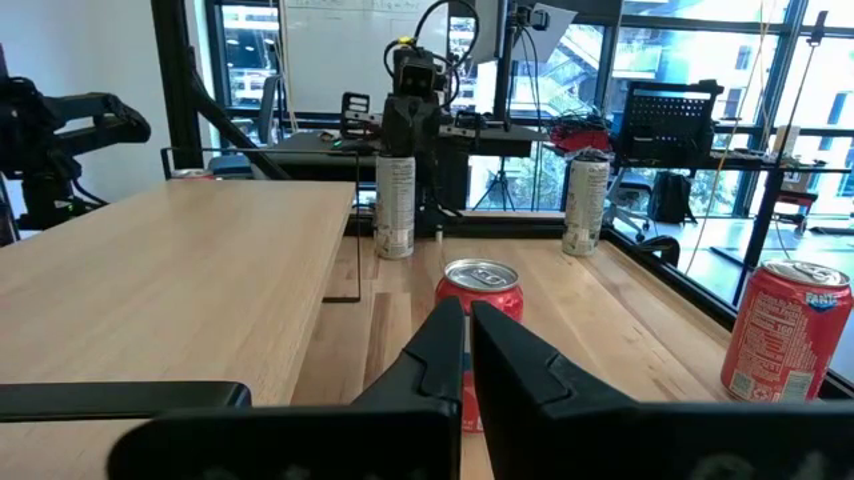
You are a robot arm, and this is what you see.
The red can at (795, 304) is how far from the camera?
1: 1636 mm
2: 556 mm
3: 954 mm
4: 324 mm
4
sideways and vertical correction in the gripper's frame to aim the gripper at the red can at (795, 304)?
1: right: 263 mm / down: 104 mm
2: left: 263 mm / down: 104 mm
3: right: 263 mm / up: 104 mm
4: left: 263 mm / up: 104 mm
1
